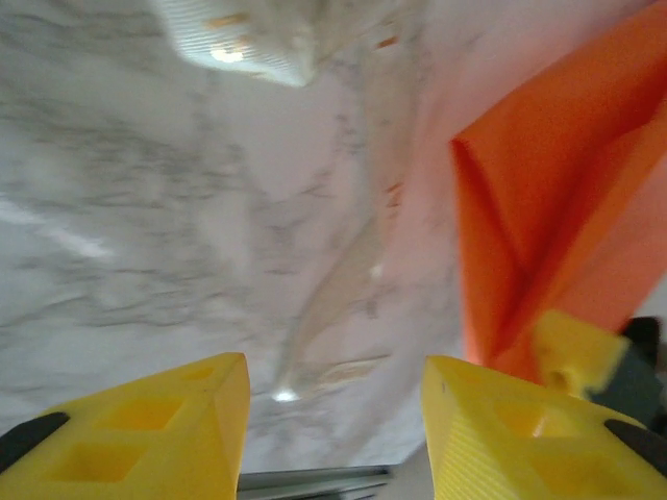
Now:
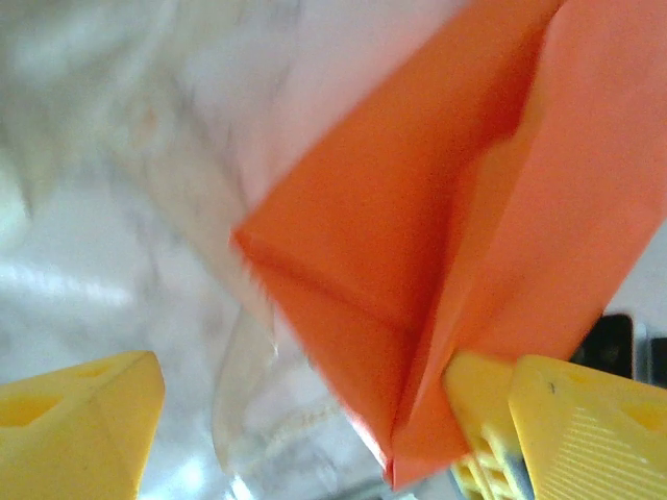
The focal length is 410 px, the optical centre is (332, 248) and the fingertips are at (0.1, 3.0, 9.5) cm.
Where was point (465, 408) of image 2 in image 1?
[549, 348]
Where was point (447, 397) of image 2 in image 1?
[531, 339]
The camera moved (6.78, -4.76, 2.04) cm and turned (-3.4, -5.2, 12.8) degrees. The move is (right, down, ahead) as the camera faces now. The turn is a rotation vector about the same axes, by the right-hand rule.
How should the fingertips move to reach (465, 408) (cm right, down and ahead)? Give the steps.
Same point in image 1: (549, 348)
Lens distortion: small
Corrected for the turn = (549, 348) rotated by (3.4, 5.2, -12.8) degrees = (612, 271)
Parallax in x = 612 - 465 = 147 px
Pixels from centre = 612 - 332 = 280 px
Depth = (focal length * move right - pixels from centre * move ahead) / parallax = (410 * 6.78 - 280 * 2.04) / 147 = (2779.8 - 571.2) / 147 = 2208.6 / 147 = 15.0 cm
Right of the camera = (x - centre x) * depth / focal length = (465 - 332) * 15.0 / 410 = 4.9 cm
Down from the camera = (y - centre y) * depth / focal length = (408 - 248) * 15.0 / 410 = 5.9 cm
From the fingertips = (right, down, depth) - fingertips = (4.9, 5.9, 15.0) - (0.1, 3.0, 9.5) = (4.8, 2.9, 5.5) cm
If I closed now, would that point be between the fingertips? no
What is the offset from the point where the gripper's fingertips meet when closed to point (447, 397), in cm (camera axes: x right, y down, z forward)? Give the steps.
Same point in image 1: (531, 339)
Lens distortion: small
Corrected for the turn = (531, 339) rotated by (3.4, 5.2, -12.8) degrees = (591, 266)
Parallax in x = 591 - 447 = 144 px
Pixels from centre = 591 - 332 = 259 px
Depth = (focal length * move right - pixels from centre * move ahead) / parallax = (410 * 6.78 - 259 * 2.04) / 144 = (2779.8 - 528.36) / 144 = 2251.44 / 144 = 15.6 cm
Right of the camera = (x - centre x) * depth / focal length = (447 - 332) * 15.6 / 410 = 4.4 cm
Down from the camera = (y - centre y) * depth / focal length = (397 - 248) * 15.6 / 410 = 5.7 cm
From the fingertips = (right, down, depth) - fingertips = (4.4, 5.7, 15.6) - (0.1, 3.0, 9.5) = (4.3, 2.7, 6.1) cm
If I closed now, would that point be between the fingertips? no
